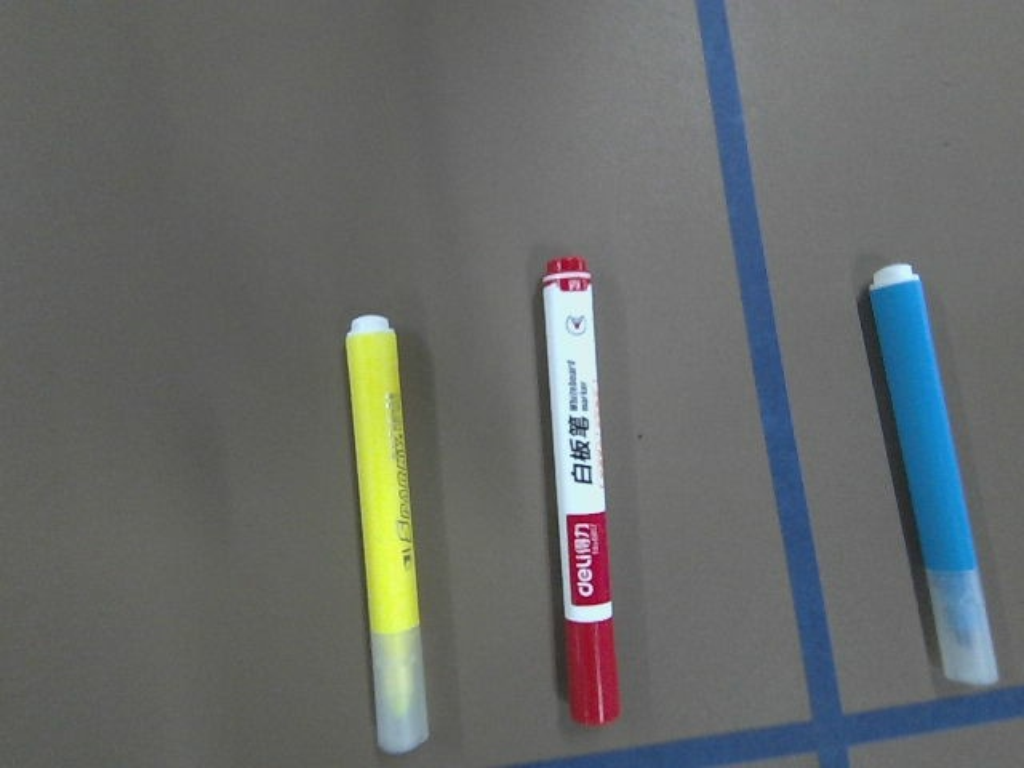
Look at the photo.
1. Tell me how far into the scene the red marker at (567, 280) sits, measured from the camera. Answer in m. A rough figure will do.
0.23 m
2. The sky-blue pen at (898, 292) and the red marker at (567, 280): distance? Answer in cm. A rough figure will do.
11 cm
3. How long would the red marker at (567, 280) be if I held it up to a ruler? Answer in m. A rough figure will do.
0.14 m
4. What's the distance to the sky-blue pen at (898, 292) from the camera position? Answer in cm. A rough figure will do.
24 cm
